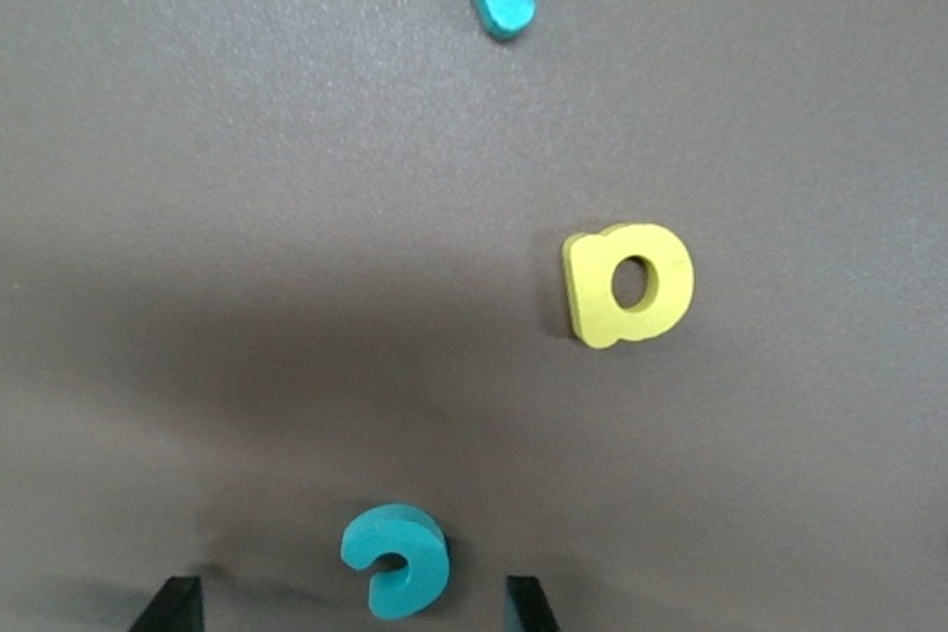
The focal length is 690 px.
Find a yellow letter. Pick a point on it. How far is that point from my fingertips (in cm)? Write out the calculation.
Where the fingertips would meet: pixel (352, 605), depth ≈ 16.4 cm
Yellow letter: pixel (600, 320), depth ≈ 14.2 cm
Forward = object depth - fingertip depth = 14.2 - 16.4 = -2.2 cm
Right of the fingertips ≈ 5.3 cm
Down from the fingertips ≈ -6.7 cm
Distance = √(forward² + right² + down²) = √((-2.2)² + 5.3² + (-6.7)²) = 8.8 cm
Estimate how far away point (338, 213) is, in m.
0.142
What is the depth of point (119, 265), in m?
0.141
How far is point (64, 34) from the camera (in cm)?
13.1
